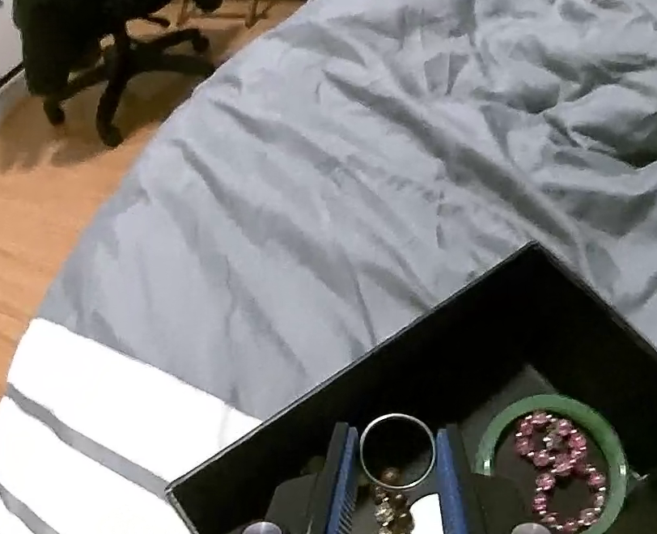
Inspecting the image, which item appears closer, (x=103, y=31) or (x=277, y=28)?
(x=277, y=28)

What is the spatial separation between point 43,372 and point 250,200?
0.502 feet

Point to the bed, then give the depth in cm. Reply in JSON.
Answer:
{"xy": [404, 175], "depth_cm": 28.6}

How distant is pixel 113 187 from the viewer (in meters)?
1.185

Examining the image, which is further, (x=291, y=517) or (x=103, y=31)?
(x=103, y=31)

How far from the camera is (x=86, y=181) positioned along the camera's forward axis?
1.211m

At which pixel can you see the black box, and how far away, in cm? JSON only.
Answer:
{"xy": [615, 353], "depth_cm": 18.1}

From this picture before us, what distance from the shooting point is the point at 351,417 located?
174 mm

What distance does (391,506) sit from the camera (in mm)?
181

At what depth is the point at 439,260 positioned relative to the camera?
255 millimetres

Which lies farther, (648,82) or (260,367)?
(648,82)

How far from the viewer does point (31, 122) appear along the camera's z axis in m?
1.474

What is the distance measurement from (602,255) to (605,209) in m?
0.031

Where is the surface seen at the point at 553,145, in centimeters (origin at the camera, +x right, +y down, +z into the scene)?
(14.3, -8.2, 29.4)

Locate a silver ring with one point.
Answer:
(398, 452)

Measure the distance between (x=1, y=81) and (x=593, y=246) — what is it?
200.4 cm

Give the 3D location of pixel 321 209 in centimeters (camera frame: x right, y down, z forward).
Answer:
(-0.4, -3.2, 27.6)

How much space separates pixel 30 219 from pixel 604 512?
4.423 ft

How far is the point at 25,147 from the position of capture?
54.13 inches

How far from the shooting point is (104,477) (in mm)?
198
